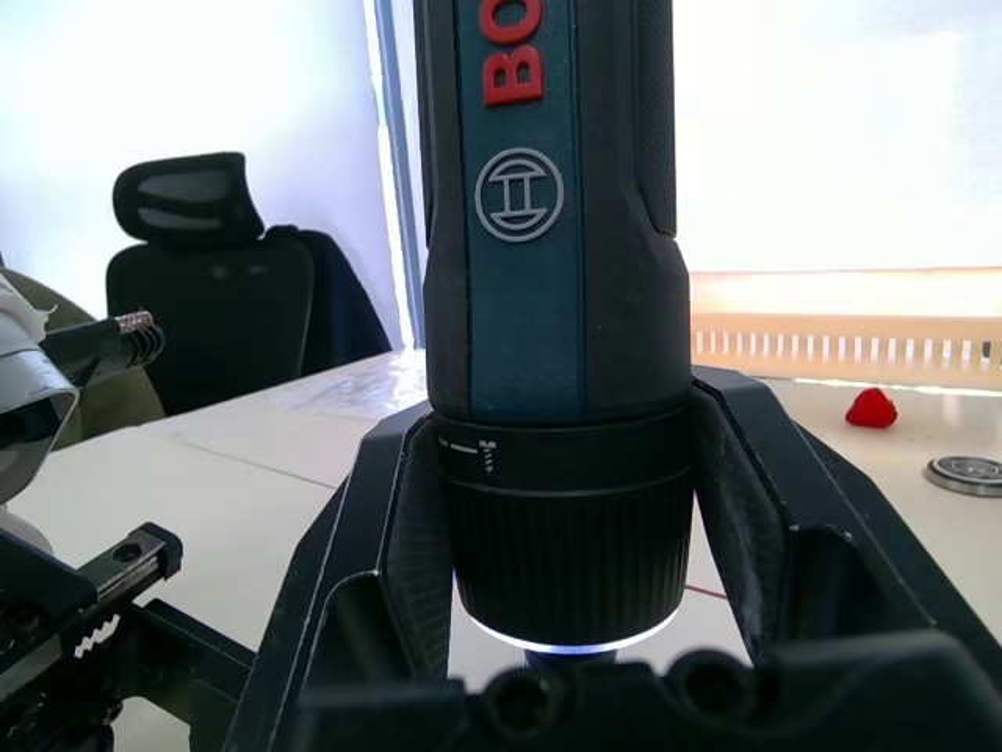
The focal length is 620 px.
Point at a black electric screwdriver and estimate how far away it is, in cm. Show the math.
Location: (558, 281)
Edge pixels: (428, 332), (687, 323)
Span in pixels = sqrt((687 - 428)**2 + (332 - 323)**2) = 259 px
Real span ~ 3.5 cm
Distance = focal length * real span / span in pixels = 620 * 3.5 / 259 = 8.4 cm
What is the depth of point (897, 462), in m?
0.387
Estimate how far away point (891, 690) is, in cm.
4.9
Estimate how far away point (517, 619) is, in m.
0.087
